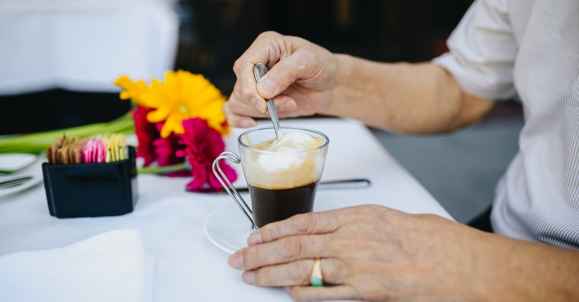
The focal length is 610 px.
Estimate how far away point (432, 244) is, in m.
0.502
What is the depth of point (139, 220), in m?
0.602
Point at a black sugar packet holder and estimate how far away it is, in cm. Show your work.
Pixel: (90, 187)
Opposite edges: (47, 192), (136, 184)
Size in the image = sqrt((136 - 47)^2 + (192 - 184)^2) = 89 px
Actual size ≈ 8.7 cm
Depth = focal length * actual size / size in the image = 610 * 8.7 / 89 = 59.6 cm
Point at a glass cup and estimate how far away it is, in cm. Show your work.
Pixel: (275, 173)
Opposite edges: (231, 197), (329, 141)
Size in the image = sqrt((329 - 231)^2 + (197 - 141)^2) = 113 px
Actual size ≈ 10.4 cm
Depth = focal length * actual size / size in the image = 610 * 10.4 / 113 = 56.1 cm
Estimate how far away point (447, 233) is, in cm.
50.7
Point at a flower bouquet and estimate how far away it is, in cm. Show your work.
Pixel: (179, 126)
Opposite edges: (151, 80), (216, 190)
Size in the image = sqrt((216 - 151)^2 + (190 - 80)^2) = 128 px
Actual size ≈ 14.5 cm
Depth = focal length * actual size / size in the image = 610 * 14.5 / 128 = 69.1 cm
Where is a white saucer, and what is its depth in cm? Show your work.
Pixel: (238, 225)
Opposite edges: (205, 233), (339, 203)
Size in the image = sqrt((339 - 205)^2 + (233 - 203)^2) = 137 px
Actual size ≈ 12.9 cm
Depth = focal length * actual size / size in the image = 610 * 12.9 / 137 = 57.4 cm
